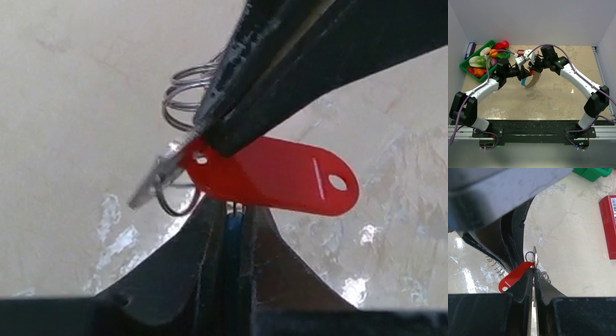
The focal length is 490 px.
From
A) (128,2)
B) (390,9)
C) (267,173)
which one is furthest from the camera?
(128,2)

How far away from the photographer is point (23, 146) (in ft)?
1.14

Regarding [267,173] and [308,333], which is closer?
[308,333]

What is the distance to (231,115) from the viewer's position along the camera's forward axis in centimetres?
10.6

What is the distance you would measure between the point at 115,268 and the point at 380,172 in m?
0.21

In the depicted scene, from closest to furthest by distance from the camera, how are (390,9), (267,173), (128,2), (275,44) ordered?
(390,9)
(275,44)
(267,173)
(128,2)

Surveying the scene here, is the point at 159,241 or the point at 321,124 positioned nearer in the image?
the point at 159,241

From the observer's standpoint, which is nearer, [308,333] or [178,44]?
[308,333]

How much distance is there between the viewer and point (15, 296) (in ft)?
1.02

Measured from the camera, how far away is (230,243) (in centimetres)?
11.9

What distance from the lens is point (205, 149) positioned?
11.8 cm

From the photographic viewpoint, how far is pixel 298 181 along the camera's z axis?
12.2cm

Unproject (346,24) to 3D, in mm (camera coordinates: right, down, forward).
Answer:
(19, -22, 73)

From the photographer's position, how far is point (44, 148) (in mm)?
349

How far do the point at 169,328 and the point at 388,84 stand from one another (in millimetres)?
393

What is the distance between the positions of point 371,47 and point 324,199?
0.182ft

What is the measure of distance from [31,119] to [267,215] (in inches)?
11.03

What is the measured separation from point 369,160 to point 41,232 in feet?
0.79

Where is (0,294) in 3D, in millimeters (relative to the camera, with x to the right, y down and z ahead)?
(-133, 75, 311)

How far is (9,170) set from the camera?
34.1cm

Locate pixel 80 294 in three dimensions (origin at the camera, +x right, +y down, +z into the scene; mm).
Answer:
(-87, 77, 316)

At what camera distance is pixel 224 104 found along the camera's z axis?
0.10m
